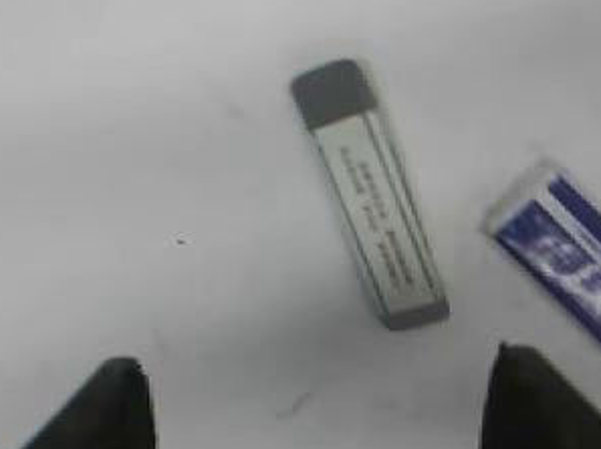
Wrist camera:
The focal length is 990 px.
1. Looking at this photo, what's the depth of the blue-and-white eraser near (591, 266)? No need to be exact.
0.21m
2. Need to know how long the grey eraser bar near (370, 194) is before moving on. No need to be exact.
0.06m
3. Does the grey eraser bar near (370, 194) measure wider than 0.03m across? (yes/no)
no
